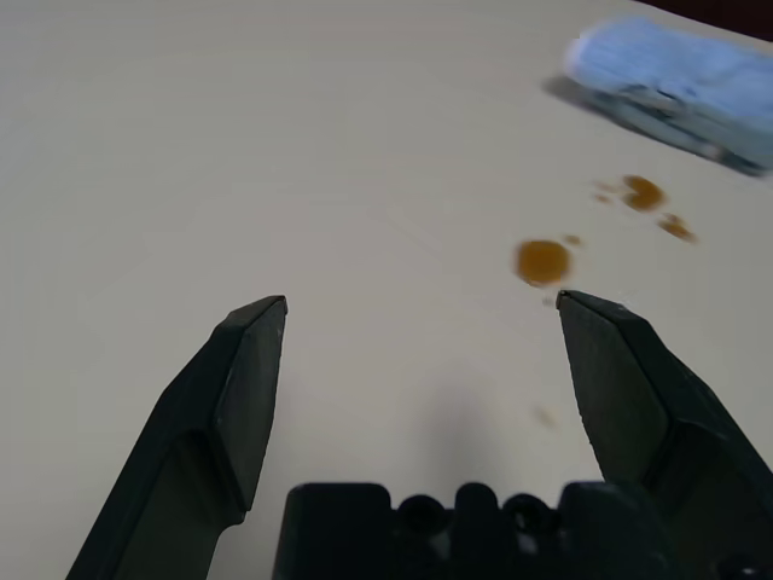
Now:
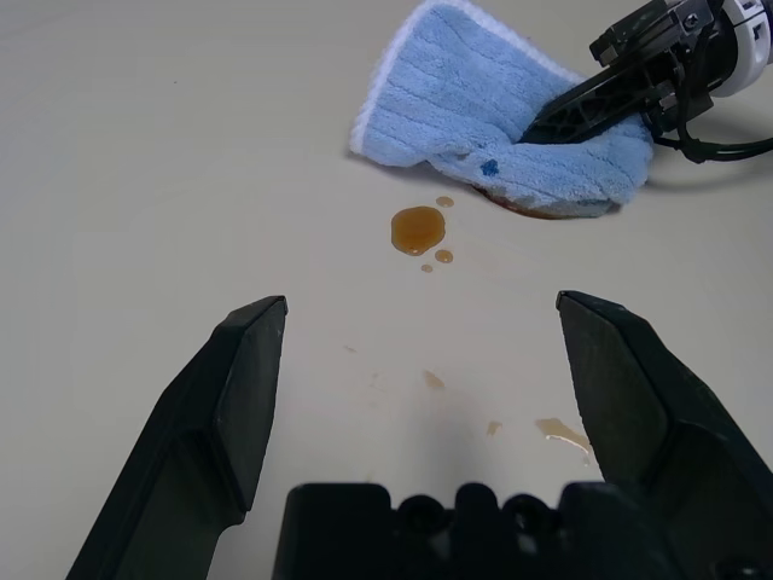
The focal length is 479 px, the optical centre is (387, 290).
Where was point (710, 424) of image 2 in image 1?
on the gripper
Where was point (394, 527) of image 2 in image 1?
on the gripper
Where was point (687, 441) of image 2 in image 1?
on the gripper
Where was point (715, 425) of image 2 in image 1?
on the gripper
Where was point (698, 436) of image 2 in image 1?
on the gripper
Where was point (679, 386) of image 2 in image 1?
on the gripper
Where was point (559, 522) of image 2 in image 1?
on the gripper
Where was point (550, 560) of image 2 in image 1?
on the gripper
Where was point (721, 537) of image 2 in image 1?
on the gripper
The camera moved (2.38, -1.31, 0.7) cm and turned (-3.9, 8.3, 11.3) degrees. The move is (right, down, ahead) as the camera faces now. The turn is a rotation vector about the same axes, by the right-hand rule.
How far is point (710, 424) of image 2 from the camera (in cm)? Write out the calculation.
Same point in image 1: it moves with the camera, so can't triangulate
Depth by eye ≈ 7.1 cm
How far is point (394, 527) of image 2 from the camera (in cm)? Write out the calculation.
Same point in image 1: it moves with the camera, so can't triangulate
Depth by eye ≈ 5.7 cm
